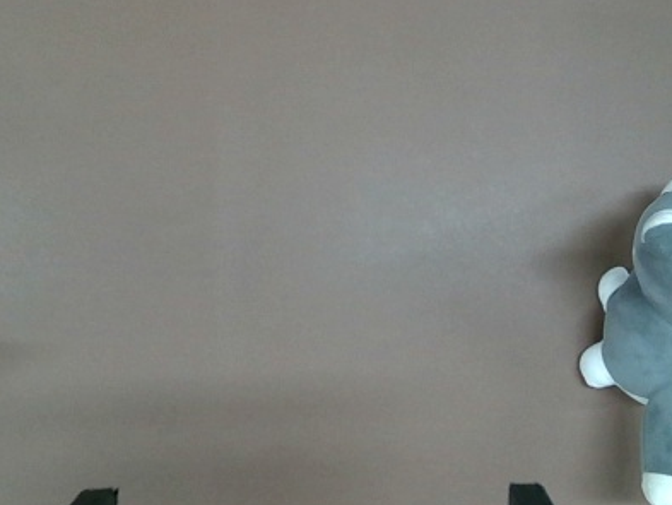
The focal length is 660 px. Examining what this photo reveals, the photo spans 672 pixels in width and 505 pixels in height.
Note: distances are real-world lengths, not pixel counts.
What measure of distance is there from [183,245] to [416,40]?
11.55 inches

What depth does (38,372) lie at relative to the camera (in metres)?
0.626

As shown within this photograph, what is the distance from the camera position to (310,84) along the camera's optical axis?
2.066 feet

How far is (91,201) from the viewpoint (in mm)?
632

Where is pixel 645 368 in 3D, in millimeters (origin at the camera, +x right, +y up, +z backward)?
(254, -95, -531)

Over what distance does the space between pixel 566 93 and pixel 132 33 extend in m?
0.418

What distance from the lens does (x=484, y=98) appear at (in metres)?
0.622

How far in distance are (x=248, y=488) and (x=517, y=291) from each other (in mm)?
309

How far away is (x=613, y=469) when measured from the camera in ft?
1.967

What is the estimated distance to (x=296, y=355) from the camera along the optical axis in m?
0.618

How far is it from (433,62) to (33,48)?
15.12 inches

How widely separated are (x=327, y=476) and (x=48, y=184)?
0.380m

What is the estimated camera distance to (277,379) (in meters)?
0.617

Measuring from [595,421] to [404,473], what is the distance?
18.4cm

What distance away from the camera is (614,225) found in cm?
61.1

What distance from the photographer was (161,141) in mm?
633

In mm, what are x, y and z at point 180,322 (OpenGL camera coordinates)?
(-145, -66, -623)

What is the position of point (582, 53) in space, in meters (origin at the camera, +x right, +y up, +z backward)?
(0.234, 0.189, -0.620)
